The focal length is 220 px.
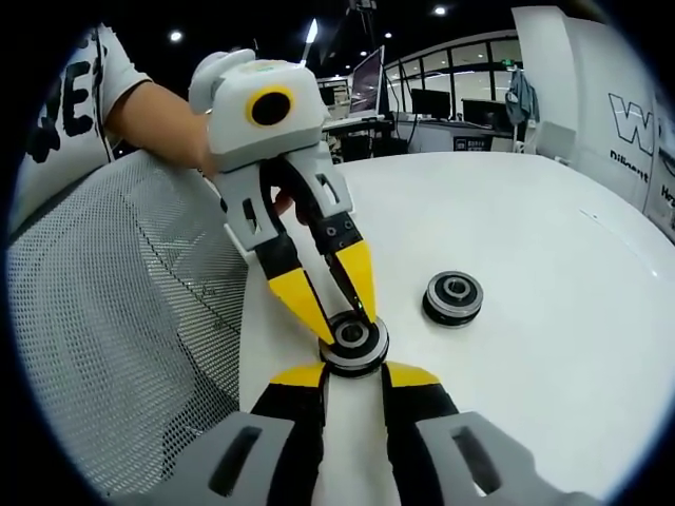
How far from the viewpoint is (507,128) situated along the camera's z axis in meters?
1.54

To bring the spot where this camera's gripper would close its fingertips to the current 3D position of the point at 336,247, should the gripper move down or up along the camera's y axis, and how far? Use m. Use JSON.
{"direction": "up", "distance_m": 0.069}

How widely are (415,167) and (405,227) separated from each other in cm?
29.9

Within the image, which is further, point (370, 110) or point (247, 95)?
point (370, 110)

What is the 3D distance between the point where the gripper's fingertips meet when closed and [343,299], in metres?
0.06

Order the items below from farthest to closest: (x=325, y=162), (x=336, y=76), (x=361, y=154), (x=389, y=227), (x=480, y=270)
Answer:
(x=336, y=76), (x=361, y=154), (x=389, y=227), (x=480, y=270), (x=325, y=162)

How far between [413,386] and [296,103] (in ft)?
0.47

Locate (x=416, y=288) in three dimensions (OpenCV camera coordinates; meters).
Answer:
(0.057, 0.024, 0.176)

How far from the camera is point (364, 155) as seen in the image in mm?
2834

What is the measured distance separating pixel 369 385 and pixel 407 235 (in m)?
0.17

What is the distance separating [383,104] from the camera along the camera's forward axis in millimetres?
545

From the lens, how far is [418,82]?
3.13 meters

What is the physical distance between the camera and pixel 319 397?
0.08 m

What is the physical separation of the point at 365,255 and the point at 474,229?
0.587 feet

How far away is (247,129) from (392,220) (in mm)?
213

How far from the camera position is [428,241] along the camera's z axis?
8.91 inches

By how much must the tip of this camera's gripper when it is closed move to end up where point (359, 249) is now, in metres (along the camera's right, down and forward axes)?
(0.003, -0.067, 0.007)

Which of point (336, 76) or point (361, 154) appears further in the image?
point (336, 76)

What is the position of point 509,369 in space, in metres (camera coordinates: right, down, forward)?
(0.105, 0.071, 0.102)

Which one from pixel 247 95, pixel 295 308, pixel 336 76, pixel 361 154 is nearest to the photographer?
pixel 247 95

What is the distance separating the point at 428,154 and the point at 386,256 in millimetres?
528

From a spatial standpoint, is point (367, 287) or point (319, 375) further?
point (367, 287)

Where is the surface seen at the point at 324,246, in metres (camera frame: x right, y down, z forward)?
(-0.014, -0.008, 0.135)

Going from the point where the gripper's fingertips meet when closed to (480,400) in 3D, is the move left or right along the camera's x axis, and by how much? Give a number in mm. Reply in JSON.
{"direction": "right", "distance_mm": 74}

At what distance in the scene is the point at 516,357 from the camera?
10.7 cm

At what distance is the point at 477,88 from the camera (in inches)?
88.48

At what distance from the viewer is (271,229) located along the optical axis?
0.12 m
